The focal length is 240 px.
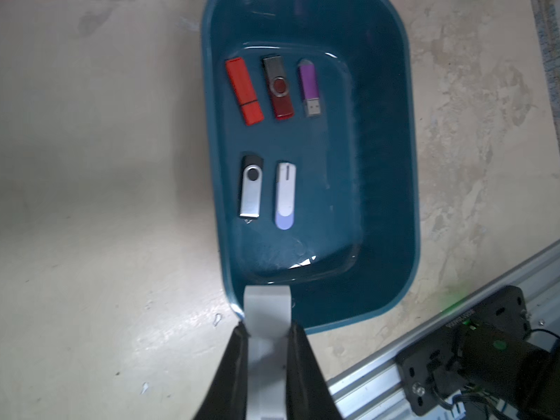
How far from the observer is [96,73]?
182 millimetres

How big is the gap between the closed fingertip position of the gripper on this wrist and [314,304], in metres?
0.118

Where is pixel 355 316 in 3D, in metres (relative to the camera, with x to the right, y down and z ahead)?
(0.059, 0.078, 0.189)

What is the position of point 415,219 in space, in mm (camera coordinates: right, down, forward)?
(116, 8, 206)

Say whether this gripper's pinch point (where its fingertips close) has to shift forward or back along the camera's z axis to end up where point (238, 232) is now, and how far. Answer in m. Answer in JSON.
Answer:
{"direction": "forward", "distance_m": 0.121}

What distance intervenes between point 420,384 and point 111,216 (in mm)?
363

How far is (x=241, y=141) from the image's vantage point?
21.3 centimetres

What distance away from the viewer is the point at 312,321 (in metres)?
0.184

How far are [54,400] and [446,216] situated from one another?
1.375 ft

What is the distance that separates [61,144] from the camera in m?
0.178

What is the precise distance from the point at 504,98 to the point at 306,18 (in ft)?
0.964

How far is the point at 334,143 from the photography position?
9.45 inches

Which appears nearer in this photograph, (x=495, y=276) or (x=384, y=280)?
(x=384, y=280)

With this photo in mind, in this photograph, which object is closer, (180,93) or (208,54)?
(208,54)

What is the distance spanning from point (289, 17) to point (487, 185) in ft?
1.008

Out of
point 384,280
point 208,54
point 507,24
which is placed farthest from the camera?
point 507,24

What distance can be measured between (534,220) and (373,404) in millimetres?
317

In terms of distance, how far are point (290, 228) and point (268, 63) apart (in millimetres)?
146

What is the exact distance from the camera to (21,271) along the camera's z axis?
0.174 meters

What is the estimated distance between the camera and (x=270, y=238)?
22.7cm

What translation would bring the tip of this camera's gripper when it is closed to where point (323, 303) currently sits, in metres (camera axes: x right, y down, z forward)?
(0.040, 0.028, 0.111)

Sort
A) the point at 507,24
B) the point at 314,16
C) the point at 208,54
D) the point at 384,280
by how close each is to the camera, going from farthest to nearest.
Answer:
the point at 507,24
the point at 384,280
the point at 314,16
the point at 208,54

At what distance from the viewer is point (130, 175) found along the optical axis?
0.192 metres

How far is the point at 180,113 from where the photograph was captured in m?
0.200

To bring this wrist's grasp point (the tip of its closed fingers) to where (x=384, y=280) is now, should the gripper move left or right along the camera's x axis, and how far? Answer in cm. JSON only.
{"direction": "right", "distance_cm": 9.8}

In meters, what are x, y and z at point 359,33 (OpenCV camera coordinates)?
(0.068, -0.143, 0.202)
